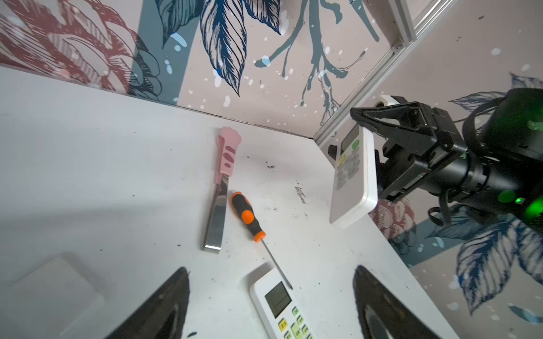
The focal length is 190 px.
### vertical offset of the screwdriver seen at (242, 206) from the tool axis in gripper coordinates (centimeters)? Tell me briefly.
Move 9.6 cm down.

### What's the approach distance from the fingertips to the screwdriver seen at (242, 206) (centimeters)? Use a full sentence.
Along the tool axis, the screwdriver seen at (242, 206) sits beyond the tool tip by 17.5 cm.

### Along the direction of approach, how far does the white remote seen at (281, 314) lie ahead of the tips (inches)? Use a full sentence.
Looking down the gripper's axis, the fingertips are behind the white remote seen at (281, 314) by 2.7 in.

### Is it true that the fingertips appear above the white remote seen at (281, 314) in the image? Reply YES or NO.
YES.

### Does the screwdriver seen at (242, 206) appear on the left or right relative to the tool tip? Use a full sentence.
For alignment with the screwdriver seen at (242, 206), the direction of travel is left.

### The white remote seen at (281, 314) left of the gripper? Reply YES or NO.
NO

